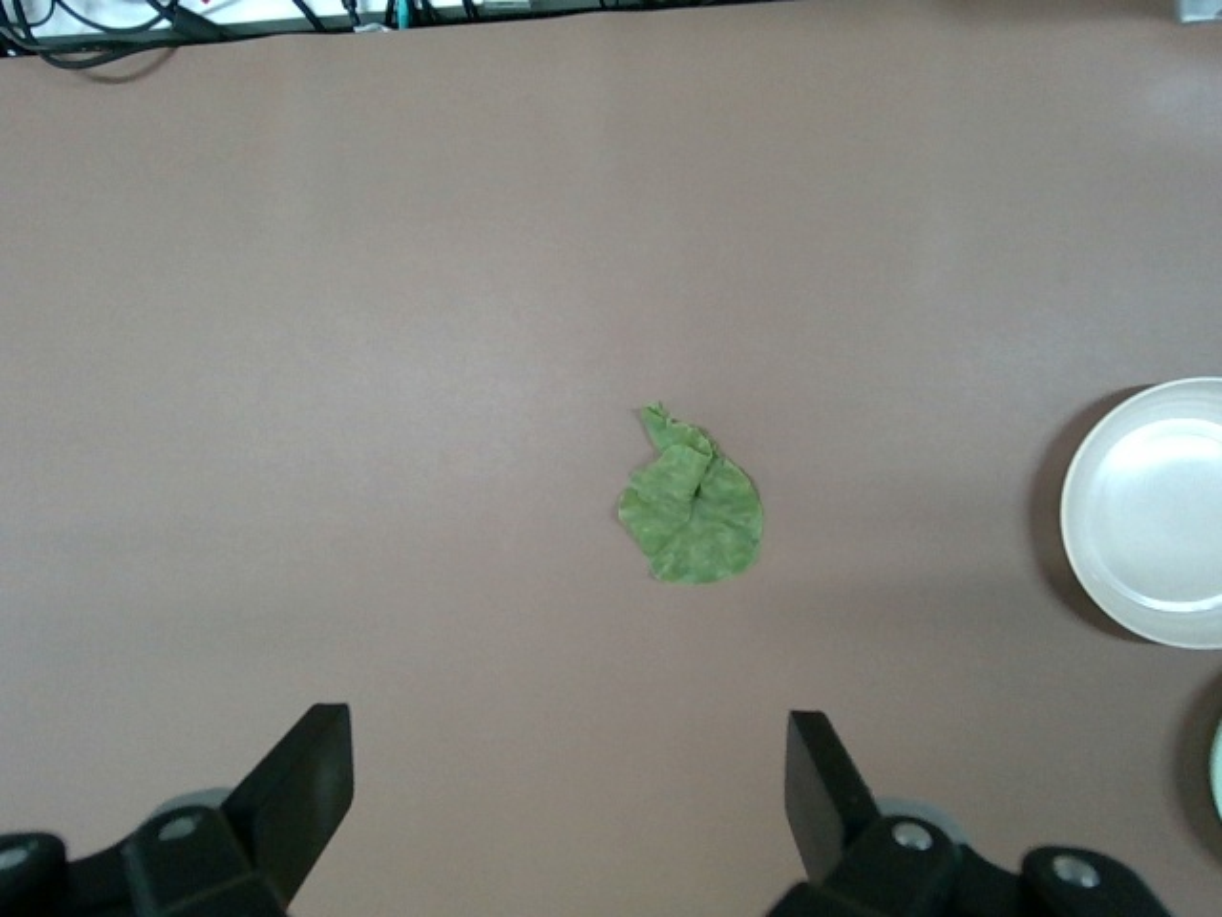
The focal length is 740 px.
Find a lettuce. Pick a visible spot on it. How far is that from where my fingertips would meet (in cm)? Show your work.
Where the fingertips would meet: at (570, 746), depth ≈ 16.4 cm
Lettuce: at (692, 514), depth ≈ 58.4 cm
Ahead = object depth - fingertip depth = 58.4 - 16.4 = 42.0 cm
Right of the fingertips ≈ 6.9 cm
Down from the fingertips ≈ -2.4 cm
Straight-line distance = √(ahead² + right² + down²) = √(42.0² + 6.9² + (-2.4)²) = 42.6 cm
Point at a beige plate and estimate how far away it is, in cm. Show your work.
Location: (1156, 514)
Edge pixels: (1140, 392), (1140, 635)
Size in the image = 635 - 392 = 243 px
Real size ≈ 17.9 cm
Depth = focal length · real size / size in the image = 740 · 17.9 / 243 = 54.5 cm
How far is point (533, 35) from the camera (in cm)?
58.9
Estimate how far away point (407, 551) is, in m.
0.61
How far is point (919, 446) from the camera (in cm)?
57.2
